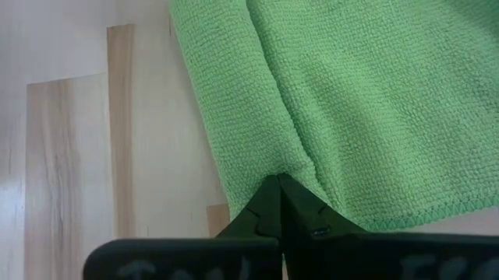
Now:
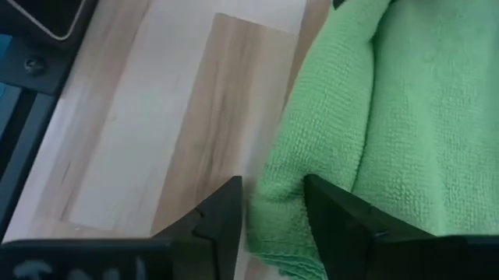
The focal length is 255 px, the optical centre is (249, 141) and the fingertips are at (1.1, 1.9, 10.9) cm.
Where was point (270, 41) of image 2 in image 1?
[82, 89]
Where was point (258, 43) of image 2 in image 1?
[71, 96]
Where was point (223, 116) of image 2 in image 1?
[60, 178]
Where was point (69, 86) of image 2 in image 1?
out of view
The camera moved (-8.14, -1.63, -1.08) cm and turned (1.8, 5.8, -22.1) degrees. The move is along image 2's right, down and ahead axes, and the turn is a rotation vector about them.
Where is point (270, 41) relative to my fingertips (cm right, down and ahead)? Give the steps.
Same point in image 1: (82, 89)
Lens distortion: small
Without the rotation = (82, 89) rotated by (-1.8, -5.8, 22.1) degrees = (78, 26)
Disparity in x = 78 - 270 = -192 px
Pixels from centre = 78 - 249 = -171 px
Depth = (focal length · move right - pixels from centre · move ahead) / disparity = (255 · (-8.14) - (-171) · (-1.08)) / (-192) = (-2075.7 - 184.68) / (-192) = -2260.38 / (-192) = 11.8 cm
Right of the camera = (x - centre x) · depth / focal length = (270 - 249) · 11.8 / 255 = 1.0 cm
Down from the camera = (y - centre y) · depth / focal length = (41 - 141) · 11.8 / 255 = -4.6 cm
From the fingertips = (right, down, depth) - fingertips = (1.0, -4.6, 11.8) - (1.1, 1.9, 10.9) = (-0.1, -6.5, 0.9) cm
Between the fingers? no
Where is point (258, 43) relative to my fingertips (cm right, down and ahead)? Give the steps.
Same point in image 1: (71, 96)
Lens distortion: small
Without the rotation = (71, 96) rotated by (-1.8, -5.8, 22.1) degrees = (64, 28)
Disparity in x = 64 - 258 = -194 px
Pixels from centre = 64 - 249 = -185 px
Depth = (focal length · move right - pixels from centre · move ahead) / disparity = (255 · (-8.14) - (-185) · (-1.08)) / (-194) = (-2075.7 - 199.8) / (-194) = -2275.5 / (-194) = 11.7 cm
Right of the camera = (x - centre x) · depth / focal length = (258 - 249) · 11.7 / 255 = 0.4 cm
Down from the camera = (y - centre y) · depth / focal length = (43 - 141) · 11.7 / 255 = -4.5 cm
From the fingertips = (right, down, depth) - fingertips = (0.4, -4.5, 11.7) - (1.1, 1.9, 10.9) = (-0.7, -6.4, 0.8) cm
Between the fingers? no
